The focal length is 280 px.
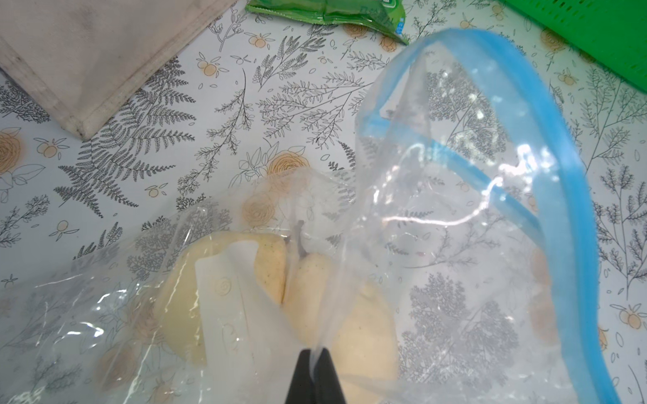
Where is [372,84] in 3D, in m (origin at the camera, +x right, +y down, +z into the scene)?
(0.048, -0.109, 0.281)

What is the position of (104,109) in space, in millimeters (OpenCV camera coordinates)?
(-196, -77, 240)

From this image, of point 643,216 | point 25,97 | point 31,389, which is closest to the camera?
point 31,389

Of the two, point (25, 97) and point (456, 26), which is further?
point (456, 26)

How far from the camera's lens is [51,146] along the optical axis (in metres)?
0.234

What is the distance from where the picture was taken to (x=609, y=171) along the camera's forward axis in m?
0.280

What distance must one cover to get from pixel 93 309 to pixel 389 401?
9.01 inches

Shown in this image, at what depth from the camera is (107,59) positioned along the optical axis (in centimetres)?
22.1

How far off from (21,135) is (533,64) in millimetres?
501

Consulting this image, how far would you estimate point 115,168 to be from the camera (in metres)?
0.234

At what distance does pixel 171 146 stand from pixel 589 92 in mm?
420

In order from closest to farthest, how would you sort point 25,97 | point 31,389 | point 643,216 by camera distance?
1. point 31,389
2. point 25,97
3. point 643,216

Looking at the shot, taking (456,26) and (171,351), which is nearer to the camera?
(171,351)

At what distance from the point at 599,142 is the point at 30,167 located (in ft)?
1.720

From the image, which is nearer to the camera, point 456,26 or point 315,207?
point 315,207

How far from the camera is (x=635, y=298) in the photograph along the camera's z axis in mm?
246

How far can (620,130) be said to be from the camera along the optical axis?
29.5cm

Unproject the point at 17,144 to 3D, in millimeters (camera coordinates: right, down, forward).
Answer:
(-267, -47, 231)

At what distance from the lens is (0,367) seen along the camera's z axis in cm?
18.6

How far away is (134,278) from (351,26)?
305 millimetres

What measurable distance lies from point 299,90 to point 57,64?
0.189m

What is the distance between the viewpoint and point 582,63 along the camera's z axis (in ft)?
1.037

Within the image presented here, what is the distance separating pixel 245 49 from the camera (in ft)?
0.925
